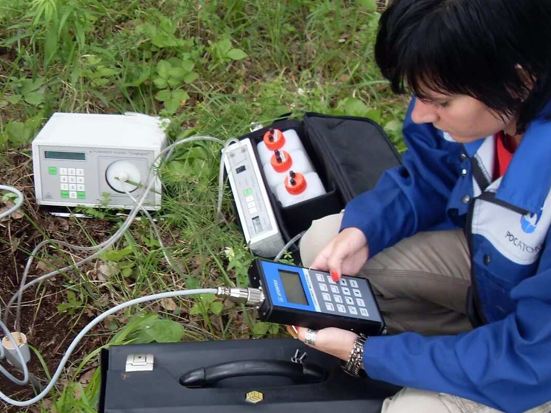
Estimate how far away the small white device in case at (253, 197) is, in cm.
212.7
